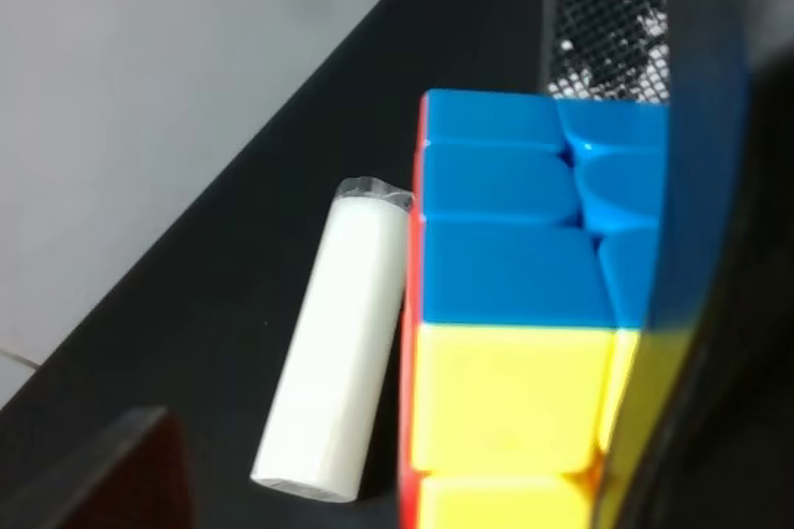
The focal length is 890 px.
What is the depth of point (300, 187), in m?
0.544
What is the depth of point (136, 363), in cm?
51.9
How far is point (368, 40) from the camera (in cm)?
58.4
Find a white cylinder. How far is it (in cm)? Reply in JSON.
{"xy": [318, 429], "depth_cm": 42.4}
